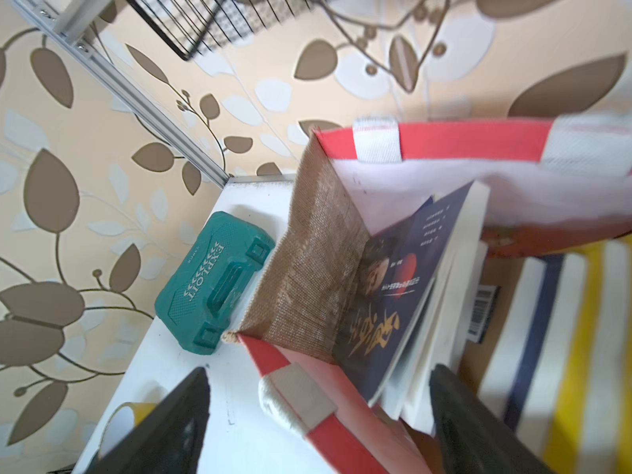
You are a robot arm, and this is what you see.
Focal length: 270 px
**Question:** what depth is the spot at (25,170) at
1: 32.7cm
2: 13.6cm
3: 21.1cm
4: 50.7cm
**Answer:** 4

**Question:** Compare the depth of the spot at (502,405) and the spot at (30,70). Which is farther?
1: the spot at (30,70)
2: the spot at (502,405)
**Answer:** 1

**Question:** Which one's further back, the spot at (76,239) or the spot at (333,98)?
1: the spot at (76,239)
2: the spot at (333,98)
**Answer:** 1

**Question:** Which one is more in the foreground, the spot at (290,341) or the spot at (473,124)?
1: the spot at (473,124)
2: the spot at (290,341)
**Answer:** 1

